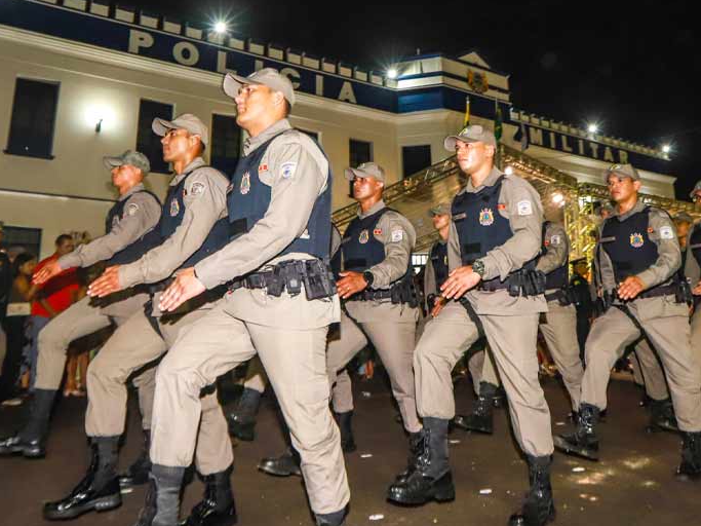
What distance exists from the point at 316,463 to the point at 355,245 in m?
2.56

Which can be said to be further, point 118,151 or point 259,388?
point 118,151

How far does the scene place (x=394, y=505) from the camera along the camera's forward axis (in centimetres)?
329

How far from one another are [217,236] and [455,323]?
5.88ft

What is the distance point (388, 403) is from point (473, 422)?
1.82 m

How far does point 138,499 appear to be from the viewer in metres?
3.38

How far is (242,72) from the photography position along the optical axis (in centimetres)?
1761

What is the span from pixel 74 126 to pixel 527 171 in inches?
520

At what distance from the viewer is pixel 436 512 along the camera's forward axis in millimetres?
3179

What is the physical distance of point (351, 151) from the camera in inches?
772

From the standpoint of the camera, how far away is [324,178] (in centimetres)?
258

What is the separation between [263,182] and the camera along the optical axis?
251cm

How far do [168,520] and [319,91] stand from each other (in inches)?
719

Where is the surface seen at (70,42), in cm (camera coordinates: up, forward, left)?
(661, 1509, 840)

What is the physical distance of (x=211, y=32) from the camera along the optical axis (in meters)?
17.3

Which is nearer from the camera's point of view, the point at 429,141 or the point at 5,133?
the point at 5,133

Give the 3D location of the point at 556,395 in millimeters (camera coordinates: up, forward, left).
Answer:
(-2005, 7639, -3147)

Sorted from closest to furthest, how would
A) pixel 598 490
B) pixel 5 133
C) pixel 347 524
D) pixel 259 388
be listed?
pixel 347 524 < pixel 598 490 < pixel 259 388 < pixel 5 133

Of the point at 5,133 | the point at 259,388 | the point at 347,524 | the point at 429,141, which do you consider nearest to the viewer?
the point at 347,524

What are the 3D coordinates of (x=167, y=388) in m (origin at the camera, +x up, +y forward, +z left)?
(-0.59, 2.39, 0.86)

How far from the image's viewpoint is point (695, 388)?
3978 millimetres

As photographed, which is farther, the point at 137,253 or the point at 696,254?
the point at 696,254

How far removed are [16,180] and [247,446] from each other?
13378 millimetres
